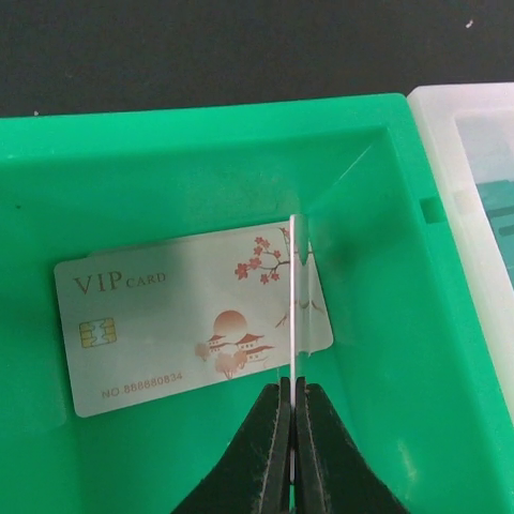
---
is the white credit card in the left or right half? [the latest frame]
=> Left.
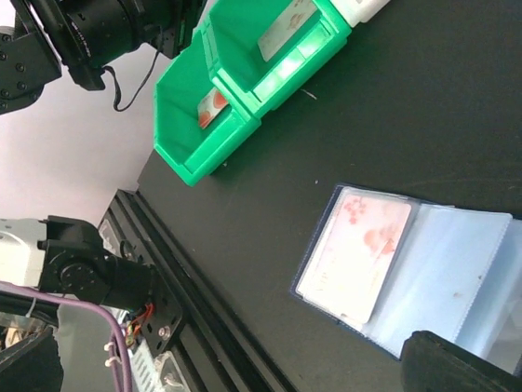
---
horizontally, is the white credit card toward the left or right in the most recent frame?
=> Right.
